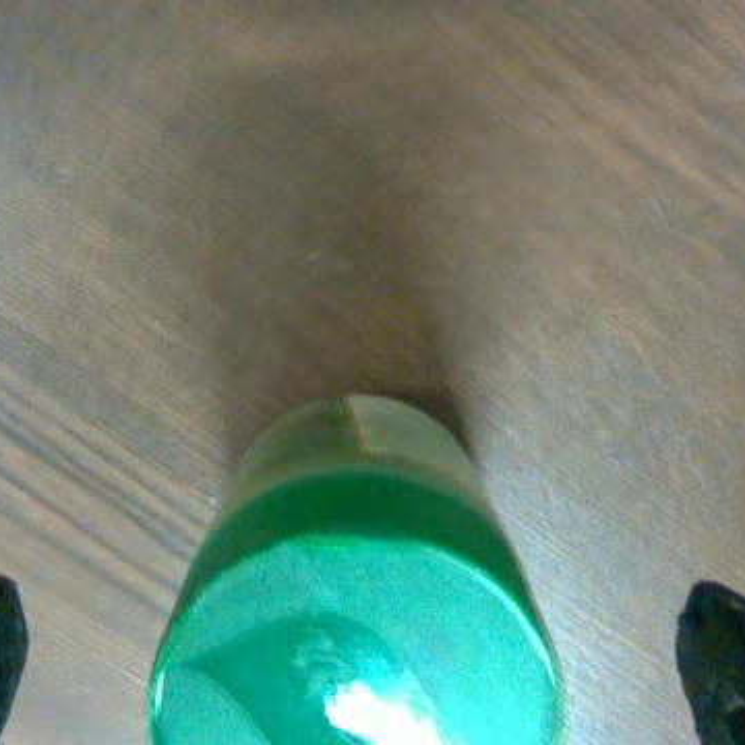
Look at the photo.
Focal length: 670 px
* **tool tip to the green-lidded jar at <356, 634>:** 0.9 centimetres
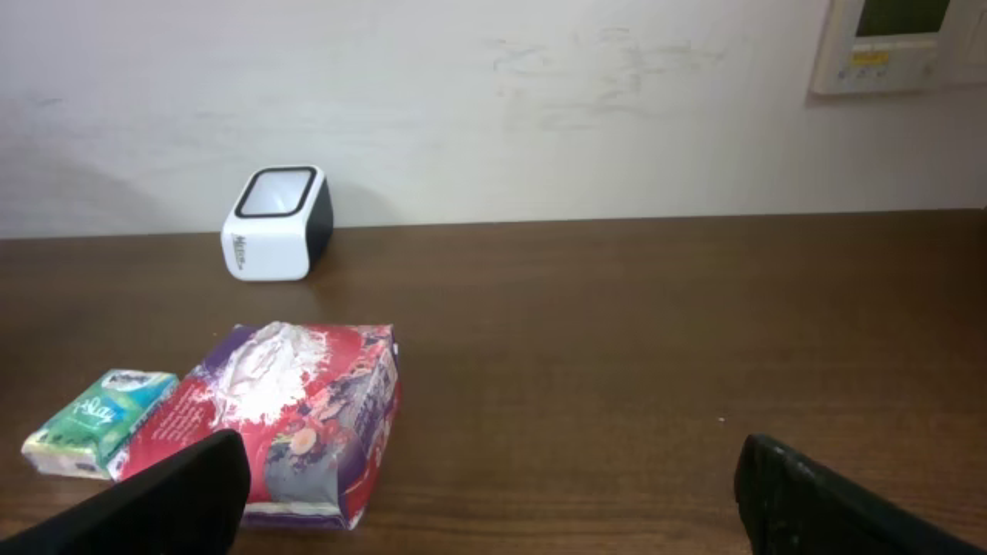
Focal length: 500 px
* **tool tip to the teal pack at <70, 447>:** 33.1 centimetres
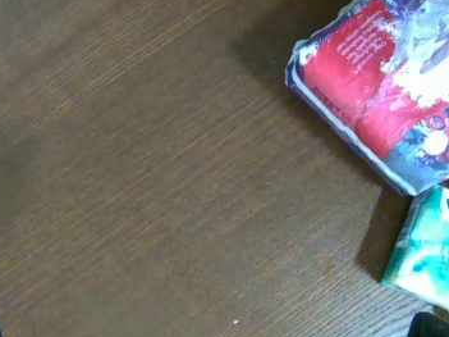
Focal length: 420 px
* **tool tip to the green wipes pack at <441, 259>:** 22.8 centimetres
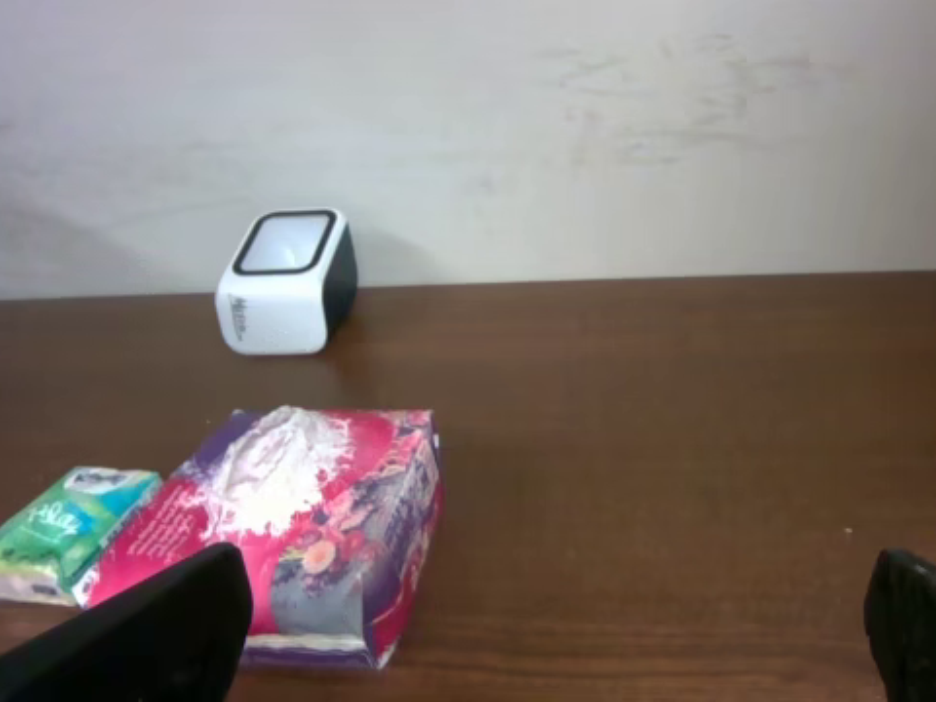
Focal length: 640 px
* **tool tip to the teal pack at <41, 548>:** 33.0 centimetres
